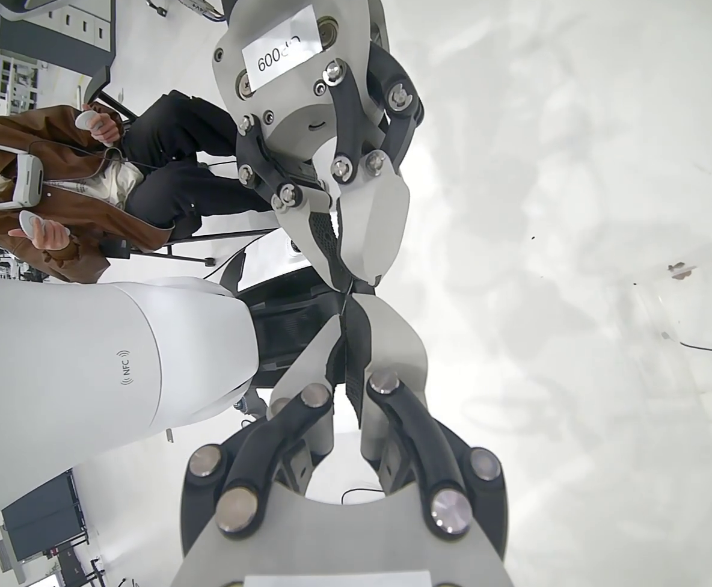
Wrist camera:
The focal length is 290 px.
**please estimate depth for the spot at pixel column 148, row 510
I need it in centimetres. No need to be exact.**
Roughly 224 cm.

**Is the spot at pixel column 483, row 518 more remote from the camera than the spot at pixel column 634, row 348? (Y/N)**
N

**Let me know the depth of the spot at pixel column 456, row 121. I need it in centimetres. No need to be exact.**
About 27 cm.

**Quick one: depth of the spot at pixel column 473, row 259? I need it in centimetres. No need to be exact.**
The camera is 27 cm from the spot at pixel column 473, row 259.

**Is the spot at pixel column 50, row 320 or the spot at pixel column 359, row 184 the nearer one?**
Going with the spot at pixel column 359, row 184.

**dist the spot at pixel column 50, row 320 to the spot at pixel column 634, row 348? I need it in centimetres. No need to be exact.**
approx 51 cm

